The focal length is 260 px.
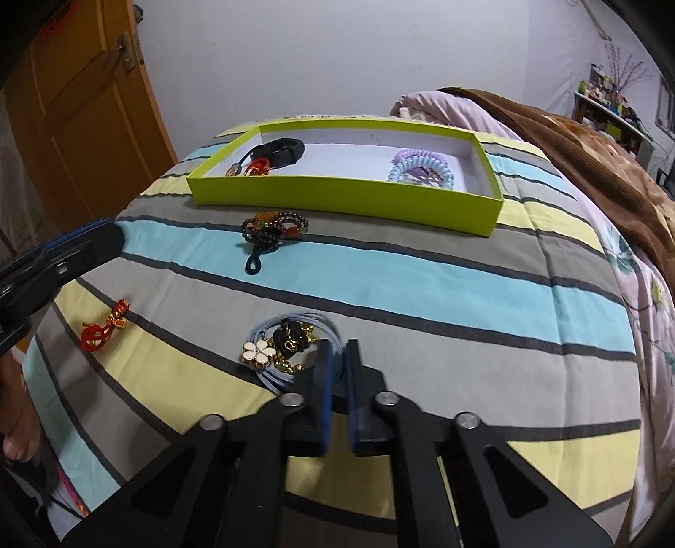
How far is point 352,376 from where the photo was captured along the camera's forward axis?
9.5 cm

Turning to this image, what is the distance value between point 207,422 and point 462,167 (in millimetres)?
294

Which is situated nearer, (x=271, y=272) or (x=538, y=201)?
(x=271, y=272)

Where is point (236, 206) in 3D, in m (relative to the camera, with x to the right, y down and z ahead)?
(-0.091, -0.071, 0.221)

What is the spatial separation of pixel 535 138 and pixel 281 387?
643 millimetres

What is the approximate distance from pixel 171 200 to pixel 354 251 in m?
0.239

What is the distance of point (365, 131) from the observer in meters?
0.270

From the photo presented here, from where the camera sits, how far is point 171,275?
176mm

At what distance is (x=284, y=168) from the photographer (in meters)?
0.256

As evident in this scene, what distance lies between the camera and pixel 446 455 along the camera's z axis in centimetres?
6.2

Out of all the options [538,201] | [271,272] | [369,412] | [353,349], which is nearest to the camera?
[369,412]

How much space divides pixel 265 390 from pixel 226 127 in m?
1.333

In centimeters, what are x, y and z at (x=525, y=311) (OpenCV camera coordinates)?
(11.5, 1.7, 12.6)

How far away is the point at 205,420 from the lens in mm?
65

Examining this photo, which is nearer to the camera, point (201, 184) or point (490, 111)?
point (201, 184)

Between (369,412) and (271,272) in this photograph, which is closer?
(369,412)

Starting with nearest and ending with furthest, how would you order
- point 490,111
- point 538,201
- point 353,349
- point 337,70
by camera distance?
point 353,349, point 538,201, point 490,111, point 337,70

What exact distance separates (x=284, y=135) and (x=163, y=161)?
0.844m

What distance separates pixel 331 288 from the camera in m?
0.153

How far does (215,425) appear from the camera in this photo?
6.3 cm

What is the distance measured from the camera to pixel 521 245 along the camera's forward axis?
15.8 cm

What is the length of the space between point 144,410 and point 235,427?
3.78 inches

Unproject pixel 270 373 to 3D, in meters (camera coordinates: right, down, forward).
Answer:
(-0.032, 0.044, 0.119)
